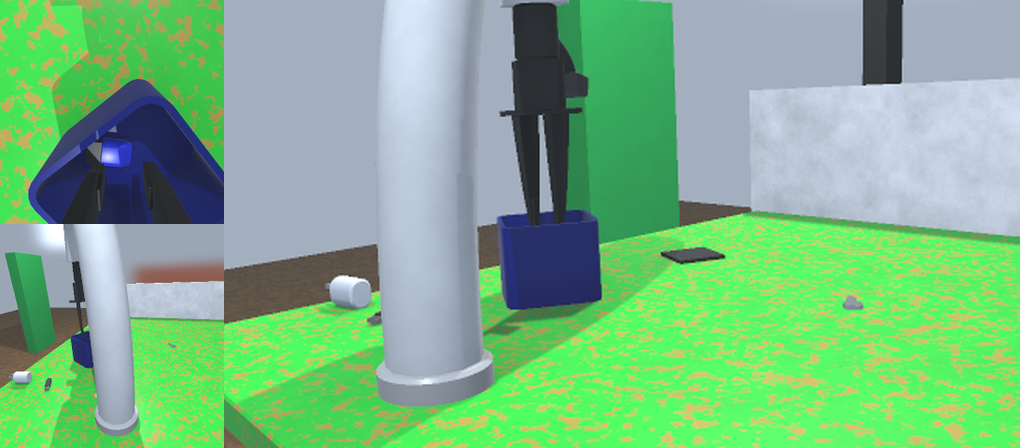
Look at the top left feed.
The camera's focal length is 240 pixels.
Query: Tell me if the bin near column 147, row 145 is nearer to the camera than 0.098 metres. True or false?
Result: false
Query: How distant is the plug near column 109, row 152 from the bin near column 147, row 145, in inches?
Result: Best guess: 1.5 inches.
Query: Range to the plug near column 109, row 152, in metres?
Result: About 0.217 metres from the camera.
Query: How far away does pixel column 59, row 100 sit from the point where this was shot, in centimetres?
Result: It's about 22.4 centimetres away.
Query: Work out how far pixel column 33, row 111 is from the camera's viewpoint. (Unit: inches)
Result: Around 9.0 inches.
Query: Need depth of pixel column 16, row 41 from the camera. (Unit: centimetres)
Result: That's 21.3 centimetres.
